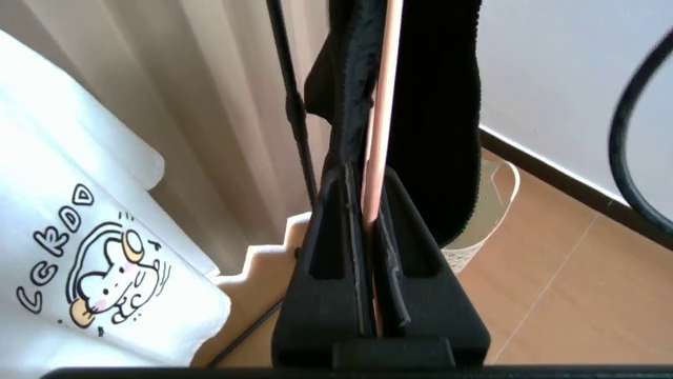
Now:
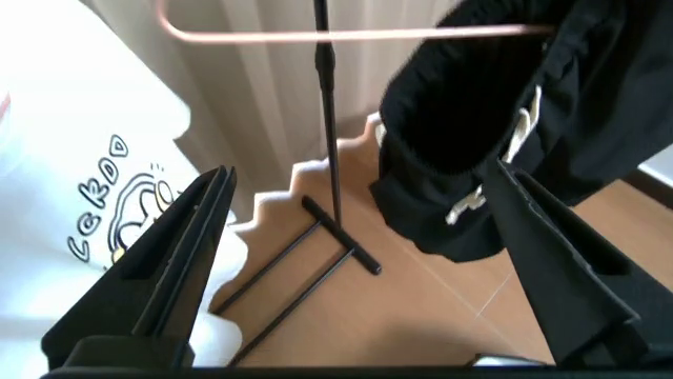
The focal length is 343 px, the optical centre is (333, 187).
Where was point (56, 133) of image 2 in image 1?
[13, 181]
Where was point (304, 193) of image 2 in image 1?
[297, 246]
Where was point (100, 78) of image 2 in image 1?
[71, 131]
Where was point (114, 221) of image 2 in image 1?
[73, 270]
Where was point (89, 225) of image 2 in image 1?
[44, 275]
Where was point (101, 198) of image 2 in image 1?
[59, 246]
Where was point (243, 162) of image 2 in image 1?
[236, 216]
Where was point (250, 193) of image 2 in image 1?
[240, 245]
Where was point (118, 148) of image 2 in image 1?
[82, 197]
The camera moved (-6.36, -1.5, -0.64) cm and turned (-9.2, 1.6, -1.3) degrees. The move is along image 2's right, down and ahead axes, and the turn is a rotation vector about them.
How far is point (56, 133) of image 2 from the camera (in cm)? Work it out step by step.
Match in image 1: (13, 181)
Lens distortion: small
With the camera's turn undone = (13, 181) rotated by (9.2, -1.6, 1.3) degrees = (-11, 117)
Shift in x = -11 − 56 = -67 px
Pixels from centre = -11 − 333 = -344 px
Depth = (focal length × move right − pixels from centre × move ahead) / shift = (343 × (-6.36) − (-344) × (-0.64)) / (-67) = (-2181.48 − 220.16) / (-67) = -2401.64 / (-67) = 35.8 cm
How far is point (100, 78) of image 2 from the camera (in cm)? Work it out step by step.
Match in image 1: (71, 131)
Lens distortion: small
With the camera's turn undone = (71, 131) rotated by (9.2, -1.6, 1.3) degrees = (46, 64)
Shift in x = 46 − 100 = -54 px
Pixels from centre = 46 − 333 = -287 px
Depth = (focal length × move right − pixels from centre × move ahead) / shift = (343 × (-6.36) − (-287) × (-0.64)) / (-54) = (-2181.48 − 183.68) / (-54) = -2365.16 / (-54) = 43.8 cm
